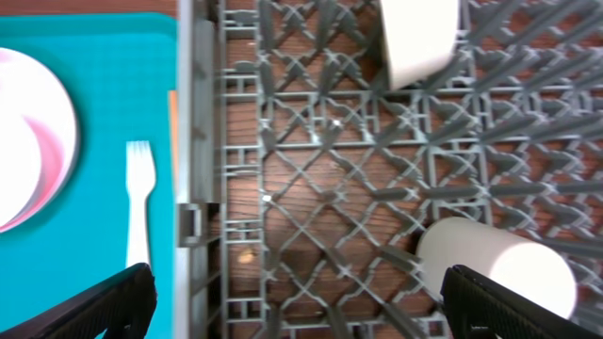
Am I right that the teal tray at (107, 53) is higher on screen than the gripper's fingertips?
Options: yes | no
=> yes
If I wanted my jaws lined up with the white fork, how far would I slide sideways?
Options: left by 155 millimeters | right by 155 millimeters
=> left by 155 millimeters
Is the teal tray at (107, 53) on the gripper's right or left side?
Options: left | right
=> left
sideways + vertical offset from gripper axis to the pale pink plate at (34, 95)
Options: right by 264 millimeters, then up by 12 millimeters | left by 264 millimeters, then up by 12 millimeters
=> left by 264 millimeters, then up by 12 millimeters
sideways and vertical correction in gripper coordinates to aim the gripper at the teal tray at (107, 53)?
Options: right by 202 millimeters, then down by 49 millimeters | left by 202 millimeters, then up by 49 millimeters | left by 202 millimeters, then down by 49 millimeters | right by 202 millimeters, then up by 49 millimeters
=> left by 202 millimeters, then up by 49 millimeters
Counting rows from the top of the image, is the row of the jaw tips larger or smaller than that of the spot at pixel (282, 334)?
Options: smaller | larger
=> smaller
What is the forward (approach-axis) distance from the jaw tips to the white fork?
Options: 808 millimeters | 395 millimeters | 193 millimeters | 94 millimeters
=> 193 millimeters
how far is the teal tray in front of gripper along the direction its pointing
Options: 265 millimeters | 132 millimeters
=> 265 millimeters
